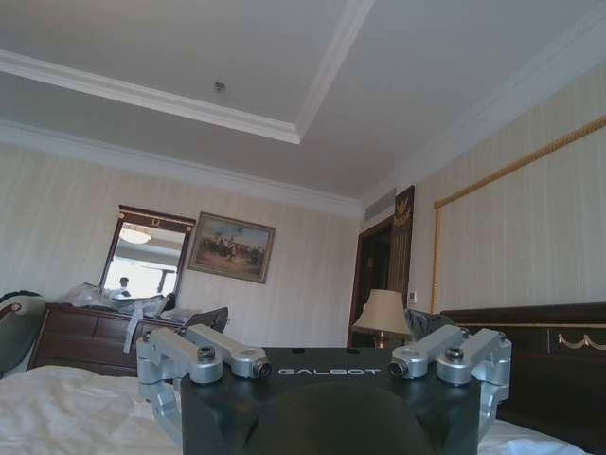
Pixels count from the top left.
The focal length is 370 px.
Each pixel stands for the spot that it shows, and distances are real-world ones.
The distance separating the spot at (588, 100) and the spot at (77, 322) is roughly 3.6 meters.
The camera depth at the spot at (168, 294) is 3.5 meters.
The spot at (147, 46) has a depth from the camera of 2.5 meters.
